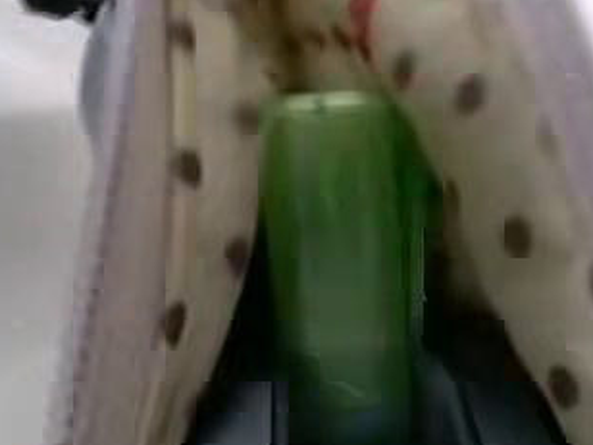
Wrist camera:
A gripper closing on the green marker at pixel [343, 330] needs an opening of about 15 mm.
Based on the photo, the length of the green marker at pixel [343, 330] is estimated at 31 mm.
